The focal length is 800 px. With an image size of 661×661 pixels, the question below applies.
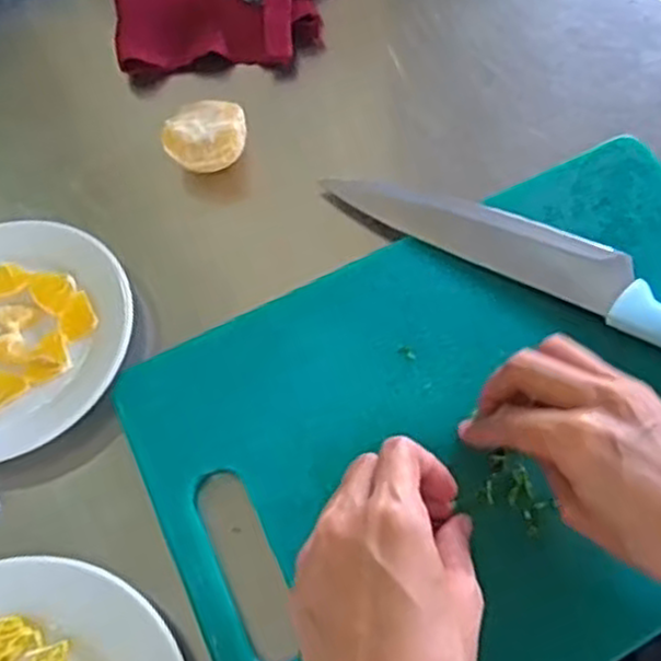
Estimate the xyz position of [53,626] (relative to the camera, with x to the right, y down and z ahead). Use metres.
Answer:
(-0.131, 0.141, 0.417)

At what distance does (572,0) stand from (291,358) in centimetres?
32.6

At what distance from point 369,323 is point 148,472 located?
0.139 metres

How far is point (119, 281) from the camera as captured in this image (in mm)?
481

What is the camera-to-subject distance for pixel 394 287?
0.461 metres

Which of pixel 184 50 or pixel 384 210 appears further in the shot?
pixel 184 50

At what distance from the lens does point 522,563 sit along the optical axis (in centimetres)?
38.8

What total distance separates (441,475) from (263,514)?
0.099m

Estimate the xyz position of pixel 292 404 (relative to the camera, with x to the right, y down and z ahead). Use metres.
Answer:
(-0.019, 0.039, 0.440)

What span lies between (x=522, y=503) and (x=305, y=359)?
0.139m

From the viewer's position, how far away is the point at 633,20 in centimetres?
52.6

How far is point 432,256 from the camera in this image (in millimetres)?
468

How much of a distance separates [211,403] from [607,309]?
221mm

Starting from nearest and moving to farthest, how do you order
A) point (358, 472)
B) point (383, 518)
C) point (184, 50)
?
point (383, 518), point (358, 472), point (184, 50)

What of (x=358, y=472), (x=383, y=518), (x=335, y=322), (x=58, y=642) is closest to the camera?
(x=383, y=518)

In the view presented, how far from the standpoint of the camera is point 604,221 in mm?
459

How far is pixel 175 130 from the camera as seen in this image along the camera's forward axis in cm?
50.6

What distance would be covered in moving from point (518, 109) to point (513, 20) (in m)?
0.077

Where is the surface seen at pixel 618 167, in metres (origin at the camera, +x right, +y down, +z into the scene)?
(0.177, -0.100, 0.471)

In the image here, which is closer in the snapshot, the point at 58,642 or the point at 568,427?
the point at 568,427

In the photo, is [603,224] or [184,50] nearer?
[603,224]

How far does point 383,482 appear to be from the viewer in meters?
0.339

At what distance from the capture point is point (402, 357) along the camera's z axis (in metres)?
0.444
